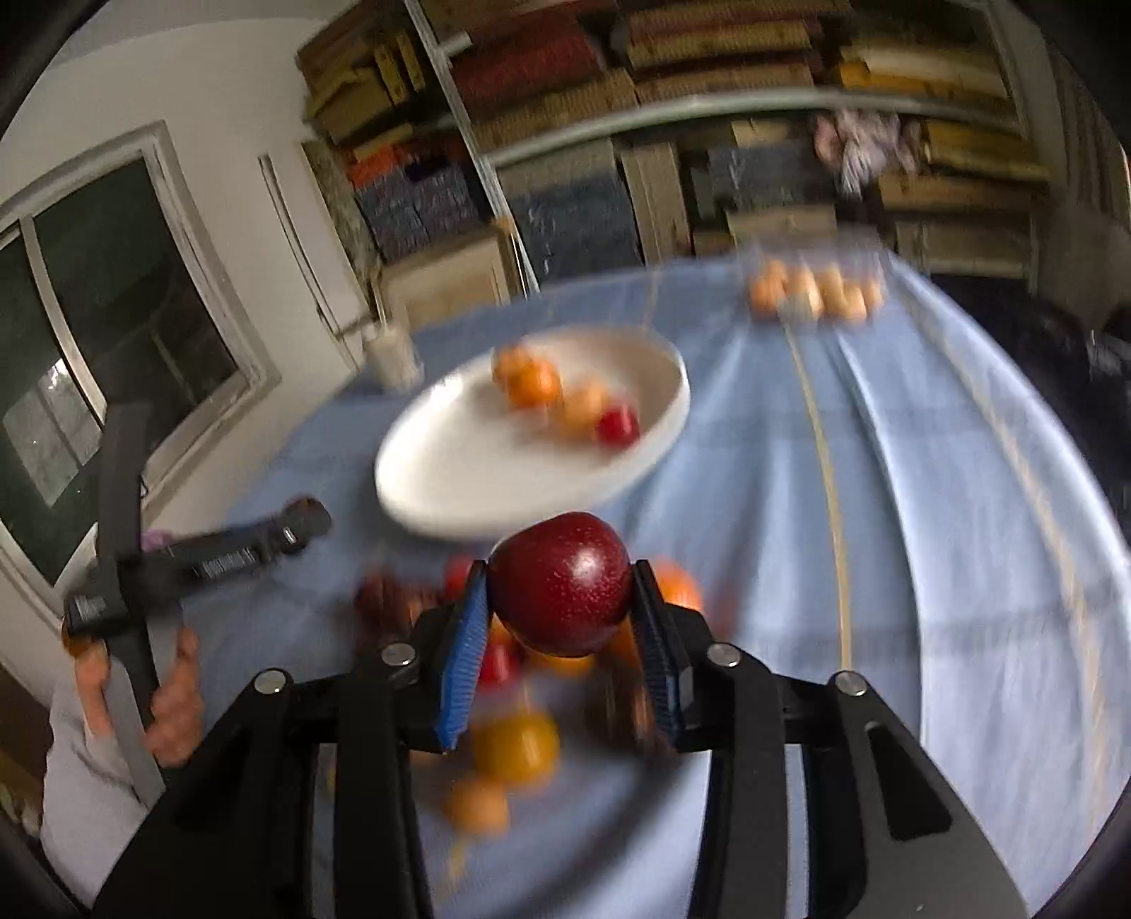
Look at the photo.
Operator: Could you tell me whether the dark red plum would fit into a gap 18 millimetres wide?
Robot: no
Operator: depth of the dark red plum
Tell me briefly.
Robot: 104 millimetres.
